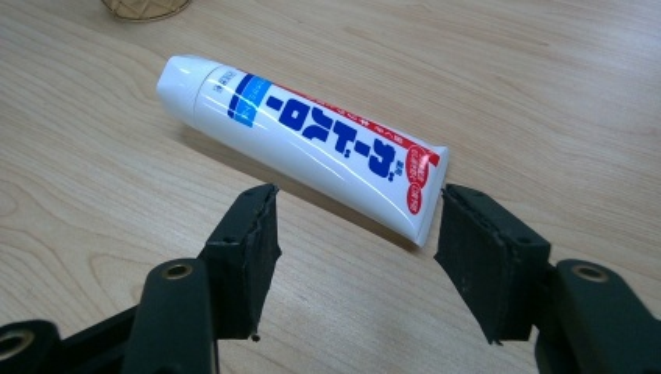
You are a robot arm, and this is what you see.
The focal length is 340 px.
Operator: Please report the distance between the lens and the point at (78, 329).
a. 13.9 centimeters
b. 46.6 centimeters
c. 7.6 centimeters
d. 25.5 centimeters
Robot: a
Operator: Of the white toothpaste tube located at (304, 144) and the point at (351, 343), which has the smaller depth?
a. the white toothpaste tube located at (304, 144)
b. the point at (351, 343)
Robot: b
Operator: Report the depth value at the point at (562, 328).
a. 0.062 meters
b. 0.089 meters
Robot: a
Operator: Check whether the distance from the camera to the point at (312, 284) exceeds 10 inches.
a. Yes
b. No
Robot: b
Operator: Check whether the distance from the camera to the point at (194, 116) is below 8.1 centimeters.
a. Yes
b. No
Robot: b
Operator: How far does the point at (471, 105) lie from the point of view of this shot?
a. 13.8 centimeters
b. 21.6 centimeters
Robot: b
